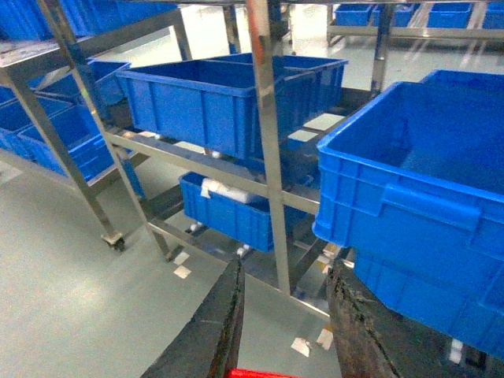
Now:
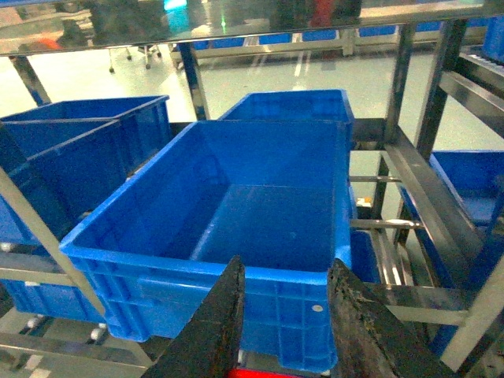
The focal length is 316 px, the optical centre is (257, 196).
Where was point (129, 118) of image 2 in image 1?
[317, 73]
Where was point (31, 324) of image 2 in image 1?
[192, 228]
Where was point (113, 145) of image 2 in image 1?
[303, 93]
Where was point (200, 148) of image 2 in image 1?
[395, 108]
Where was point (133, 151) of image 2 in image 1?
[311, 104]
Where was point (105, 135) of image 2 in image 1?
[302, 82]
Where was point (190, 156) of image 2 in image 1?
[387, 112]
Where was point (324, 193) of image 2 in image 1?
out of view
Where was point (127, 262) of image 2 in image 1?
[382, 167]
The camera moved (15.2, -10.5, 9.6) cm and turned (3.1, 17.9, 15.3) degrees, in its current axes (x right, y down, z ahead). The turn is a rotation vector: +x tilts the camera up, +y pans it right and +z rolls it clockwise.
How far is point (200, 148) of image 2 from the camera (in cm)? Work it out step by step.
In image 1: (395, 108)
Lens distortion: small
Corrected for the turn = (395, 108) rotated by (-3.1, -17.9, -15.3) degrees = (266, 114)
Parallax in x = 266 - 200 = 66 px
Pixels from centre = 266 - 257 = 9 px
Depth = (focal length * move right - pixels from centre * move ahead) / parallax = (316 * 15.2 - 9 * 9.6) / 66 = (4803.2 - 86.4) / 66 = 4716.8 / 66 = 71.5 cm
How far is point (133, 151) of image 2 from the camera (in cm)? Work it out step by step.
In image 1: (311, 104)
Lens distortion: small
Corrected for the turn = (311, 104) rotated by (-3.1, -17.9, -15.3) degrees = (189, 124)
Parallax in x = 189 - 133 = 56 px
Pixels from centre = 189 - 257 = -68 px
Depth = (focal length * move right - pixels from centre * move ahead) / parallax = (316 * 15.2 - (-68) * 9.6) / 56 = (4803.2 - (-652.8)) / 56 = 5456 / 56 = 97.4 cm
